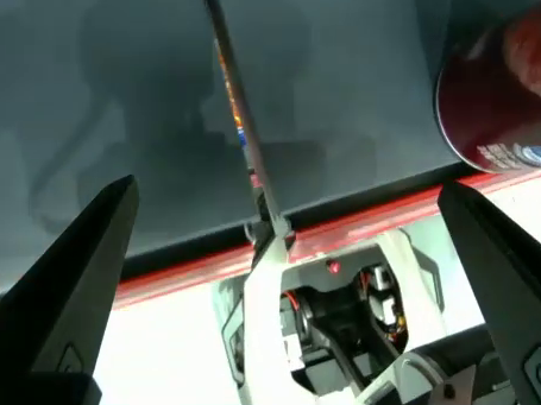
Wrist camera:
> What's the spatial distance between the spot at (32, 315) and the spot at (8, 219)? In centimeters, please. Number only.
9.0
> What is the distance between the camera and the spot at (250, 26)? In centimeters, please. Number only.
16.2
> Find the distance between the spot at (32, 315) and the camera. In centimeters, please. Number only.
7.6
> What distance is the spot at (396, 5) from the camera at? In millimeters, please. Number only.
174
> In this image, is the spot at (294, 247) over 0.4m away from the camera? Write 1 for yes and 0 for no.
0
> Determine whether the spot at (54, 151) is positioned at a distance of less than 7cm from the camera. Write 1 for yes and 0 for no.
0
